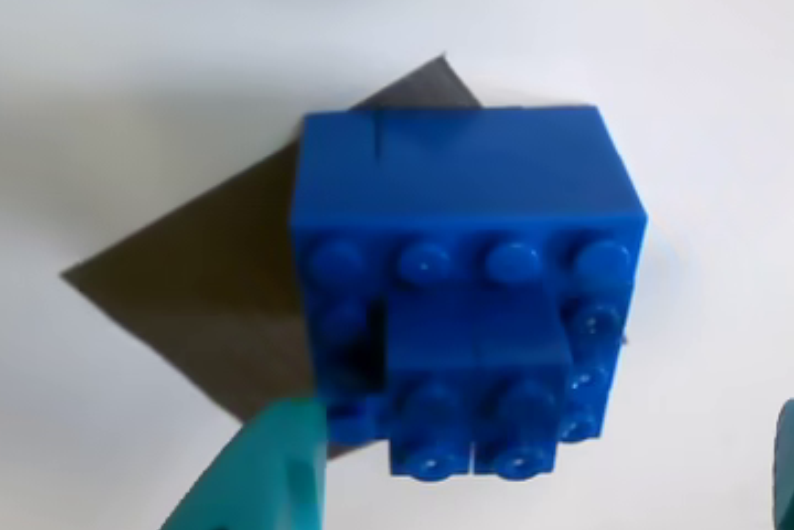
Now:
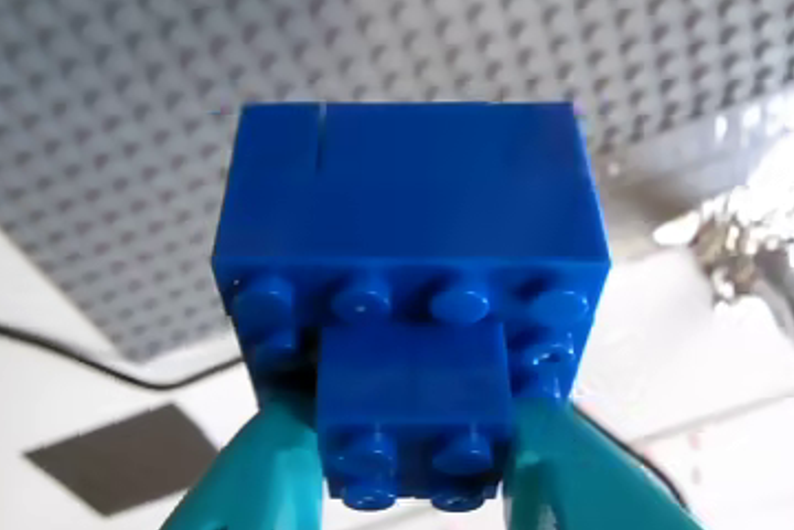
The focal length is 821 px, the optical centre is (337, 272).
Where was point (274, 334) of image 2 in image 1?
on the gripper
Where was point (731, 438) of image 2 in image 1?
out of view
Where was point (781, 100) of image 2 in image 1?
out of view
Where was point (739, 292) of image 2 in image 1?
out of view
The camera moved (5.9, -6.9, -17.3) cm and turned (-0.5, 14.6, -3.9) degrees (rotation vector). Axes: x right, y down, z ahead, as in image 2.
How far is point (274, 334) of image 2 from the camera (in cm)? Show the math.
Same point in image 1: it moves with the camera, so can't triangulate
Depth by eye ≈ 11.5 cm
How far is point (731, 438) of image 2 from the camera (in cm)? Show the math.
Same point in image 1: out of view, so can't triangulate
Depth by eye ≈ 33.0 cm
